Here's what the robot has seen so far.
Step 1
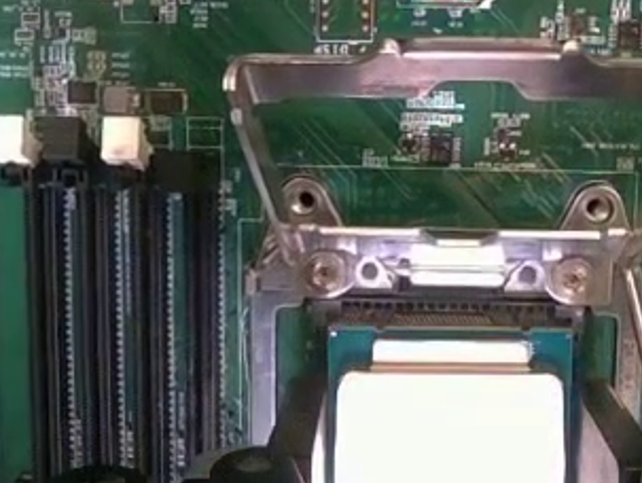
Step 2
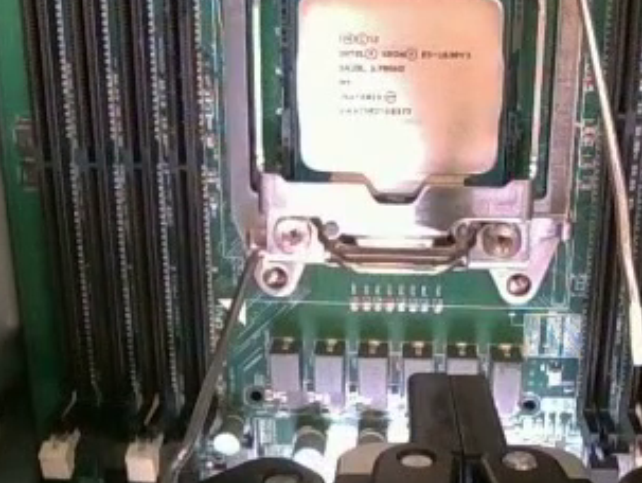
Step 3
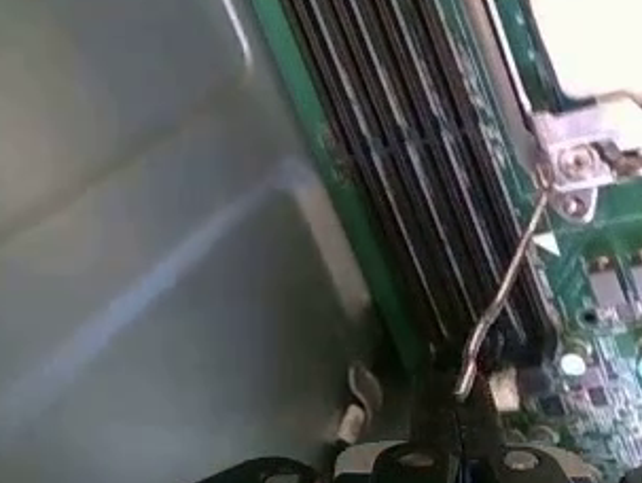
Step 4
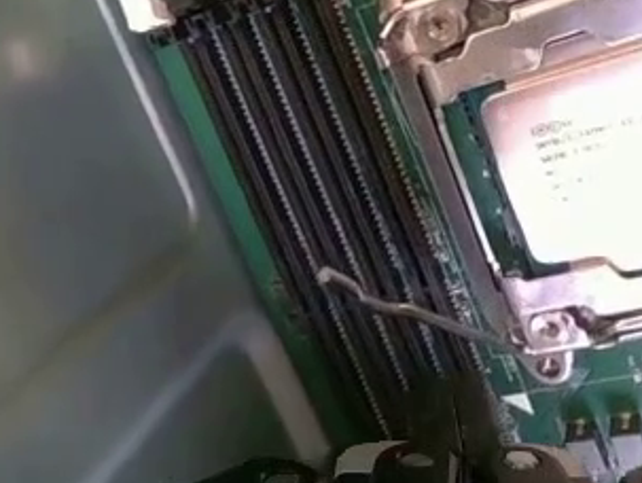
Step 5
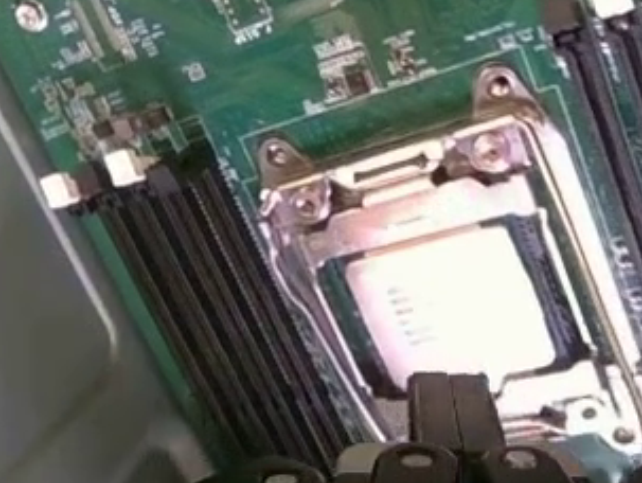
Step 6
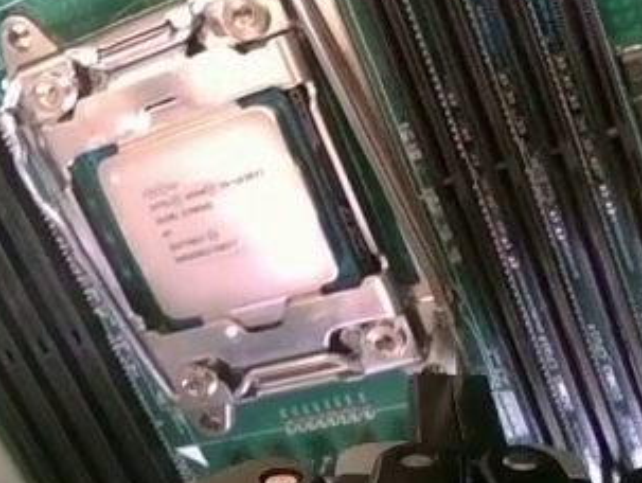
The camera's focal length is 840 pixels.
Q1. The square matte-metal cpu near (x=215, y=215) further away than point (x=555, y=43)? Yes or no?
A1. Yes

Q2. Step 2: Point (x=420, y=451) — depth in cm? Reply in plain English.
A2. That's 11.5 cm.

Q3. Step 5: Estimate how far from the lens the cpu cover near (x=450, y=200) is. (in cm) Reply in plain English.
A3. It's 18.3 cm away.

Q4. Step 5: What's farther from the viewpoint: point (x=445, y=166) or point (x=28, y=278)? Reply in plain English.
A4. Point (x=28, y=278) sits farther back.

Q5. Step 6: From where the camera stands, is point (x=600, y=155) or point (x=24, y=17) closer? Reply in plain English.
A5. Point (x=600, y=155) is closer to the camera.

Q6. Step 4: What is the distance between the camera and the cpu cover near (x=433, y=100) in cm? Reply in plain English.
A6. About 16.5 cm.

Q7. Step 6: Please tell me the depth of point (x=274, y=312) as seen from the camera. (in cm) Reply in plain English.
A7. It's about 17.3 cm away.

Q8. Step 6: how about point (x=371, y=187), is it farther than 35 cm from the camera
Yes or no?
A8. No

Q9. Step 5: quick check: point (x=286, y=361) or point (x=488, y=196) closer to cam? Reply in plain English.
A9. Point (x=488, y=196) is nearer.

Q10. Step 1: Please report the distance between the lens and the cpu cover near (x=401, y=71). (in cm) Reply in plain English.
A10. Depth: 9.7 cm.

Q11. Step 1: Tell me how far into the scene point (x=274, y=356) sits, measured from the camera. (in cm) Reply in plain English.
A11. Depth: 16.4 cm.

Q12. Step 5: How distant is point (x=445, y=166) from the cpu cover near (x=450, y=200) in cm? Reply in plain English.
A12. Roughly 0.8 cm in a straight line.

